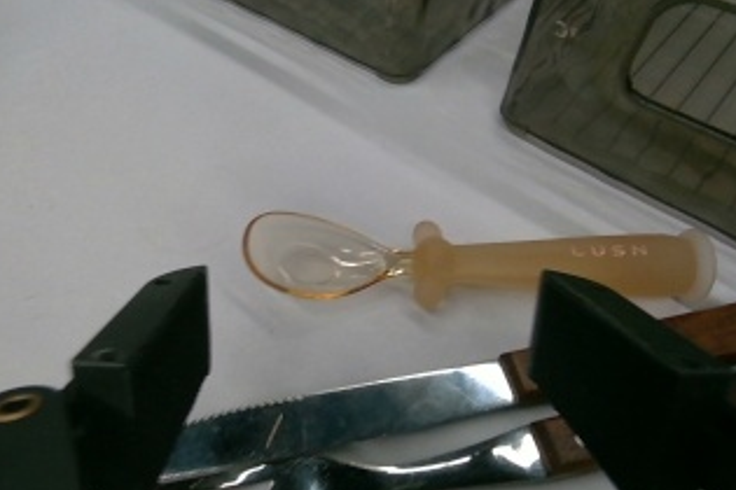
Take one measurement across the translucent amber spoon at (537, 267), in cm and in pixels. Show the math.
True size ≈ 13.4 cm
Edge pixels: (245, 256), (714, 275)
Size in the image = sqrt((714 - 245)^2 + (275 - 256)^2) = 469 px
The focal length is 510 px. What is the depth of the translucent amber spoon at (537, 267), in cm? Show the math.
Depth = focal length * true size / size in the image = 510 * 13.4 / 469 = 14.6 cm
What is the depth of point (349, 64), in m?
0.213
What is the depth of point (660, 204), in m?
0.162
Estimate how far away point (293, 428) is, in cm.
12.9
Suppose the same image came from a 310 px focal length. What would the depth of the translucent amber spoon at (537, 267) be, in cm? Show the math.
Depth = focal length * true size / size in the image = 310 * 13.4 / 469 = 8.9 cm
